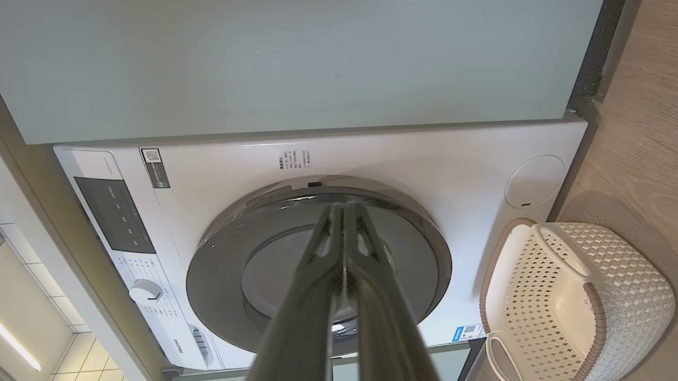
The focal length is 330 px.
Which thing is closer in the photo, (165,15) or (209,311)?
(165,15)

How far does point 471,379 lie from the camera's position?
1.041 metres

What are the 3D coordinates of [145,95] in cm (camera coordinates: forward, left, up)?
(40.6, 24.1, 11.9)

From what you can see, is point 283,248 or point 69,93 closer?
point 69,93

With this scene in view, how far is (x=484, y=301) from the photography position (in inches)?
25.83

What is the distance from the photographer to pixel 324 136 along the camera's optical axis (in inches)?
18.37

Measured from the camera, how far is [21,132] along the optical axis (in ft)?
1.365

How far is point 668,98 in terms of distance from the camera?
401 mm

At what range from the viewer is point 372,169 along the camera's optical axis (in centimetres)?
50.5

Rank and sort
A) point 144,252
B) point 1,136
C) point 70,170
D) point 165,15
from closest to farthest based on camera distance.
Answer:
point 165,15 < point 1,136 < point 70,170 < point 144,252

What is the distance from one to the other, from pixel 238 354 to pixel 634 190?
814 mm

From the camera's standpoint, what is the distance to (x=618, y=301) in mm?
389

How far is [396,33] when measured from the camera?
395 millimetres

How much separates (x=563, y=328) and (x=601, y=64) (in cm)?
47.8

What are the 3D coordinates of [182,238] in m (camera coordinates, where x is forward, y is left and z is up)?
(0.550, 0.257, -0.079)

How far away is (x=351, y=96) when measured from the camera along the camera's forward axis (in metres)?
0.436

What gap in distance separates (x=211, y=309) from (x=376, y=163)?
0.399 m

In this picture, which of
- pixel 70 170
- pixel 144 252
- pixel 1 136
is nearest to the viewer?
pixel 1 136

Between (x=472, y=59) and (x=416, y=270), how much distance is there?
0.363 metres

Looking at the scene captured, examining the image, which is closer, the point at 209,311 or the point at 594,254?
the point at 594,254

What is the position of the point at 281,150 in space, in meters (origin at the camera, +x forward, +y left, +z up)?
(0.470, 0.082, 0.057)

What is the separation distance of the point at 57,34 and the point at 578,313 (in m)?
0.884

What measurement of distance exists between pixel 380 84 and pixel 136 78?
0.302 metres
